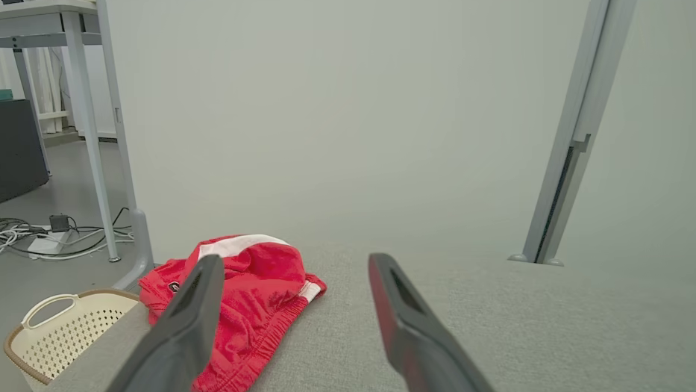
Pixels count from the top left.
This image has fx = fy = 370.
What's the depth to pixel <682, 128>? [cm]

73.4 centimetres

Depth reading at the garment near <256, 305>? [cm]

29.7 centimetres

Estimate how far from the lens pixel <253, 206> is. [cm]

92.0 centimetres

